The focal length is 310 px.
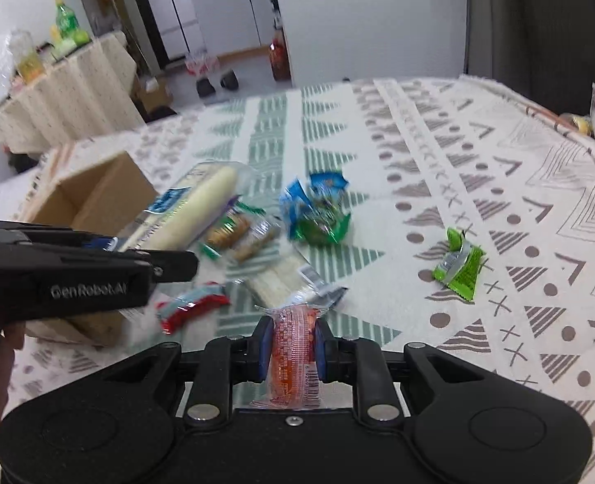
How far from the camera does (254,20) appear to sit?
2105 millimetres

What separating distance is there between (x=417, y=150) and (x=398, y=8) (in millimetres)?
1267

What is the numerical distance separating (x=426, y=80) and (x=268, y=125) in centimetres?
33.7

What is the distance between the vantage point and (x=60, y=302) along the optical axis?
0.082 meters

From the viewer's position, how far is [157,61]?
2.746 metres

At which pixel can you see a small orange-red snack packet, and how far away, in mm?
[292, 349], 121 mm

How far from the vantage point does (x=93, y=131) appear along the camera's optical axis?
779mm

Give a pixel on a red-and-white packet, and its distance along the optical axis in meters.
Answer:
(191,306), 0.264 meters

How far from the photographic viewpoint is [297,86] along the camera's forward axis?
1500mm

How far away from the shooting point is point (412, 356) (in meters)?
0.083

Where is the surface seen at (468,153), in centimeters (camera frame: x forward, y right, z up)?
(35.7, 23.2, 12.0)

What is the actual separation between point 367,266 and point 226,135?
361mm

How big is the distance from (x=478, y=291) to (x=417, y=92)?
40.9 cm

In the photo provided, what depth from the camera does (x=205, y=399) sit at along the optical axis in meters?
0.059

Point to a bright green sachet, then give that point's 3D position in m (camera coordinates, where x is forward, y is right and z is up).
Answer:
(460, 267), at (0.235, 0.139, -0.021)

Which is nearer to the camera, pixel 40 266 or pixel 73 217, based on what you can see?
pixel 40 266

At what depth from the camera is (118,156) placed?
0.308 m

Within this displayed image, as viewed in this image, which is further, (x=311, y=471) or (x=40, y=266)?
(x=40, y=266)

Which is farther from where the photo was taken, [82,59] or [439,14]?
[439,14]

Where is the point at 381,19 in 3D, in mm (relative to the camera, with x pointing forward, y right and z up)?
(1152, 408, 1075)
